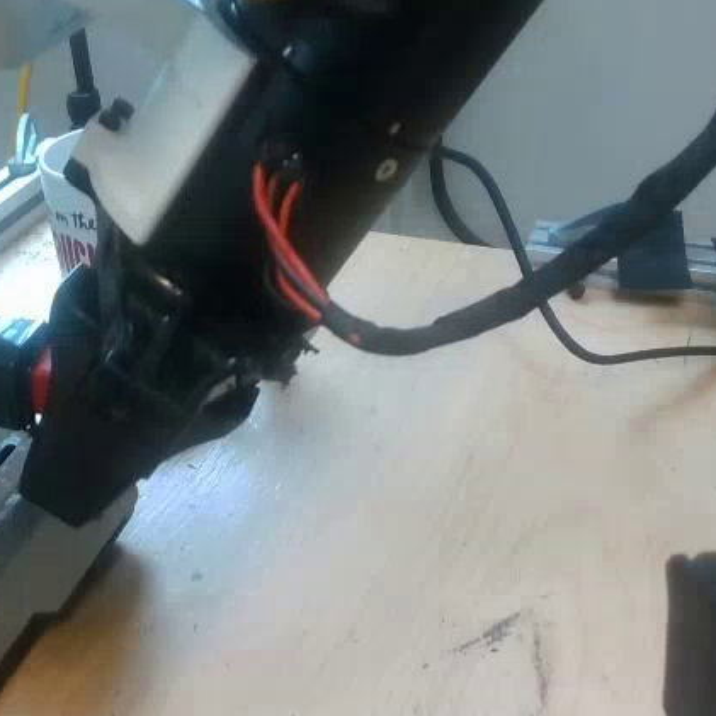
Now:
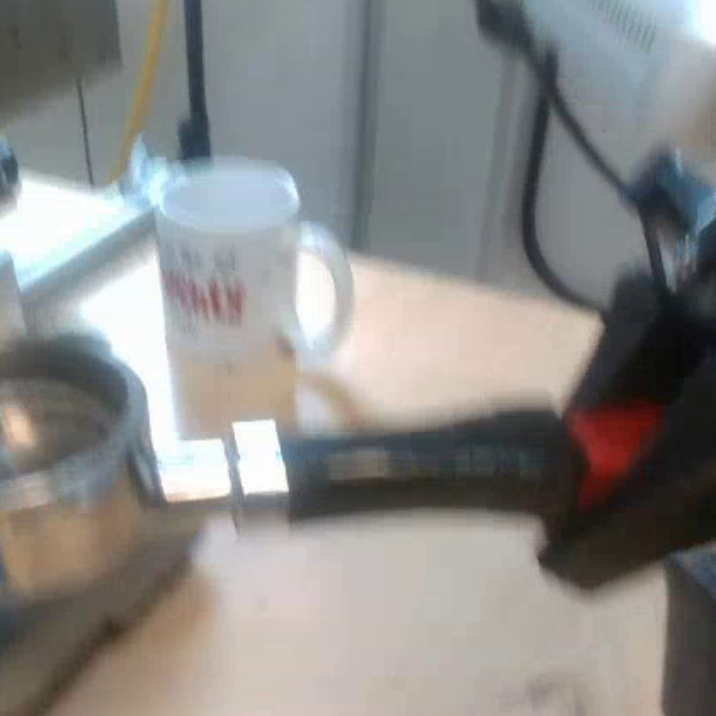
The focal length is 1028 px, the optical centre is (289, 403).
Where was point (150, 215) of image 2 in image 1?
[37, 181]
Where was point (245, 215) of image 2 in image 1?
hidden
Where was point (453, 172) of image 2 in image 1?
hidden
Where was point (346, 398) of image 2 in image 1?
hidden
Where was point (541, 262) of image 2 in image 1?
[452, 214]
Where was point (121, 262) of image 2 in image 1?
[14, 238]
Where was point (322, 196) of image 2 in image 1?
hidden
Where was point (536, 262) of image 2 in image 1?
[447, 215]
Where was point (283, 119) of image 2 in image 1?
hidden
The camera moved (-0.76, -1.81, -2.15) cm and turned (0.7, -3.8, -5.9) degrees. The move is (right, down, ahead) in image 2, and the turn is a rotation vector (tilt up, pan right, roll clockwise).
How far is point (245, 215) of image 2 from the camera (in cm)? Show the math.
Same point in image 1: hidden, so can't triangulate
Depth ≈ 61.5 cm
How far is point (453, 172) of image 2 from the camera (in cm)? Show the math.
Same point in image 1: hidden, so can't triangulate
Depth ≈ 123.6 cm
